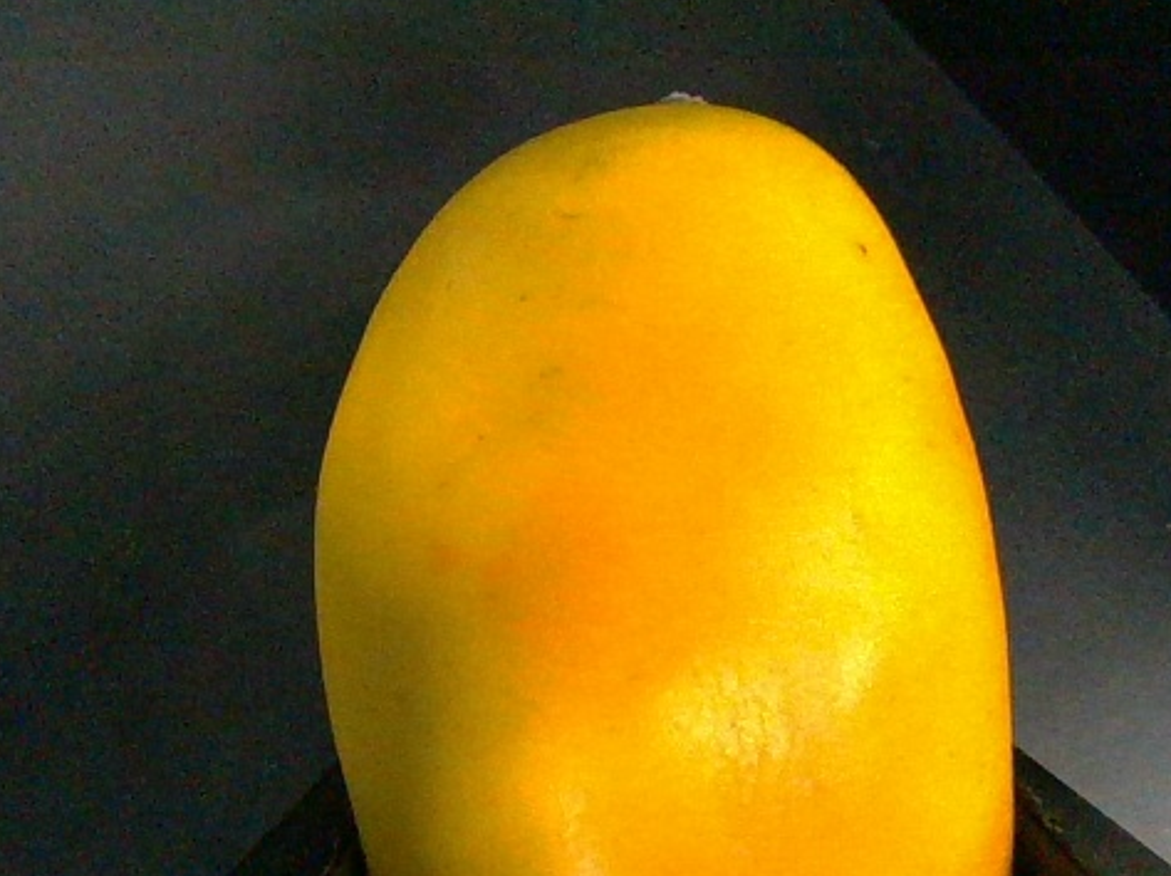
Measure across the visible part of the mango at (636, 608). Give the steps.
Real size ≈ 5.5 cm
Edge pixels: (318, 608), (1001, 608)
Size in pixels = 1001 - 318 = 683 px
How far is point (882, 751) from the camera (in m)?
0.069
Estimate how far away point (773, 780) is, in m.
0.067
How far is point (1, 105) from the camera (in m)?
0.289
